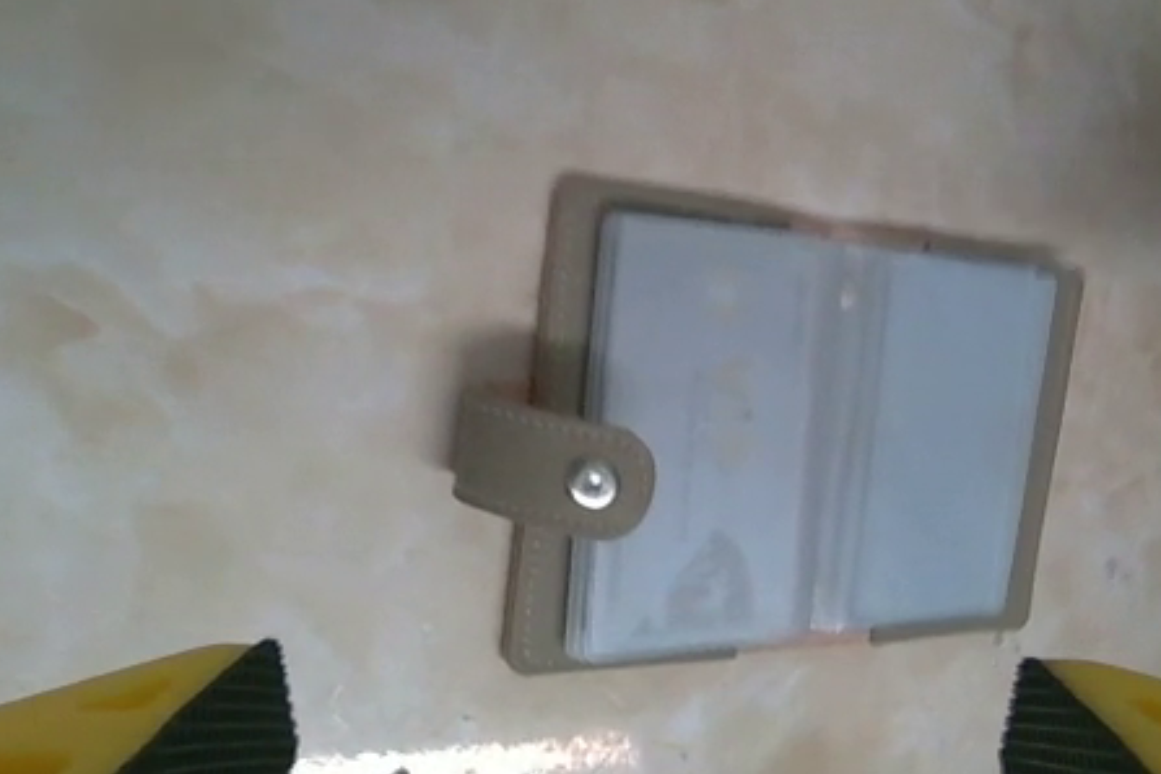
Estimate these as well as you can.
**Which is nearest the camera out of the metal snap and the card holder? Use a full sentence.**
When the metal snap and the card holder are compared by distance to the camera, the closer is the metal snap.

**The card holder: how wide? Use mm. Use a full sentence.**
The width across the card holder works out to 105 millimeters.

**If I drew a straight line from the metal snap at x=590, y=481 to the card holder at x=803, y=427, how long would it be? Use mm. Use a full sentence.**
A string stretched from the metal snap to the card holder would measure 66 millimeters.

